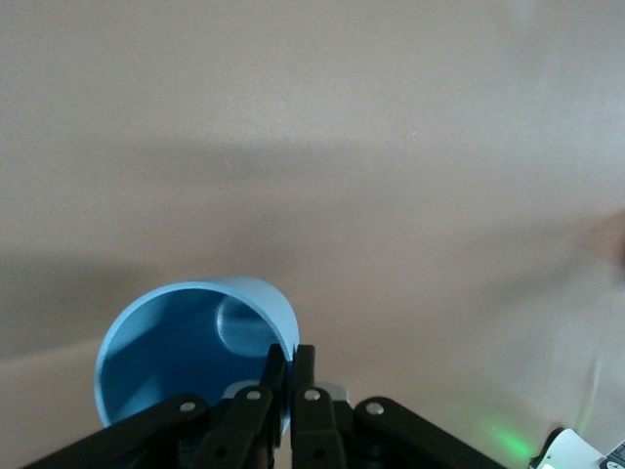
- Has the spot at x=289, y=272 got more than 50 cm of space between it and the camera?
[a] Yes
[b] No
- b
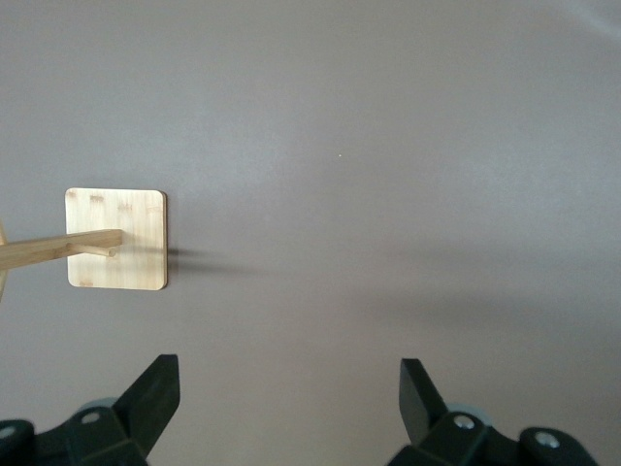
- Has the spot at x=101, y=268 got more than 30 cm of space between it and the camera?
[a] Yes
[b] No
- a
